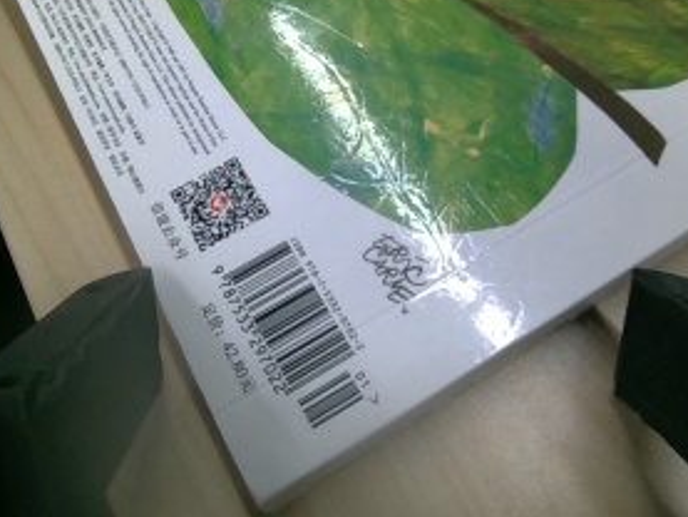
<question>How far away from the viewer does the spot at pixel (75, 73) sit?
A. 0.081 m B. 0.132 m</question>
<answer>B.</answer>
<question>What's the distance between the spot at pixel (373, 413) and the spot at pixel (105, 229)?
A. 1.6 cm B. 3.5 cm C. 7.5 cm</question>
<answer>C.</answer>
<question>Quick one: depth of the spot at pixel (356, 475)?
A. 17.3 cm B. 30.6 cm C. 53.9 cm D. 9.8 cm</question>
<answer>D.</answer>
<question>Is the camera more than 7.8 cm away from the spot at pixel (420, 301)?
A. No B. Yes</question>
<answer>B.</answer>
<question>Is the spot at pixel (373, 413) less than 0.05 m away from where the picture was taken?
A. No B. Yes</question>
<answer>A.</answer>
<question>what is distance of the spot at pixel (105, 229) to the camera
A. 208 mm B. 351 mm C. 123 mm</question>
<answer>C.</answer>
